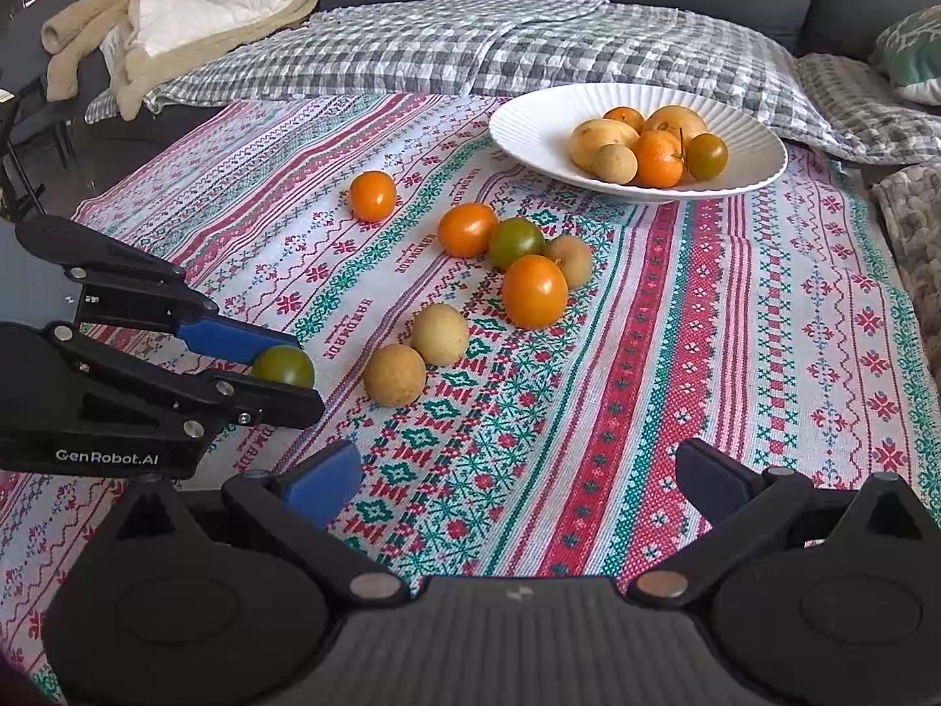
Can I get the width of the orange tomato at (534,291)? 3.0 cm
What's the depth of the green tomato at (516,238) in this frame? 25.4 cm
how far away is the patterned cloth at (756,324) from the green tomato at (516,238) 13.3 cm
